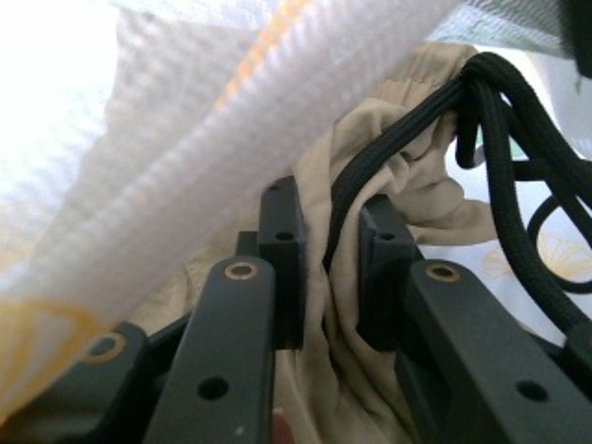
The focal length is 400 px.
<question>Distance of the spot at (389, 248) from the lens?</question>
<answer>Approximately 81mm</answer>
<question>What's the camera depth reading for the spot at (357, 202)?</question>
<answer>Approximately 98mm</answer>
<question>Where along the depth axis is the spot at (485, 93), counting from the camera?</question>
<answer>Approximately 98mm</answer>
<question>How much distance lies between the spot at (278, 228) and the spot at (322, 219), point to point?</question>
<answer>Approximately 14mm</answer>
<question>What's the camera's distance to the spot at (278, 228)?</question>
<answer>Approximately 84mm</answer>
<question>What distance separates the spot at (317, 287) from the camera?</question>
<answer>Approximately 91mm</answer>
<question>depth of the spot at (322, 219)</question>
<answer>Approximately 93mm</answer>
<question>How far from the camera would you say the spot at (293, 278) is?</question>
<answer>Approximately 82mm</answer>
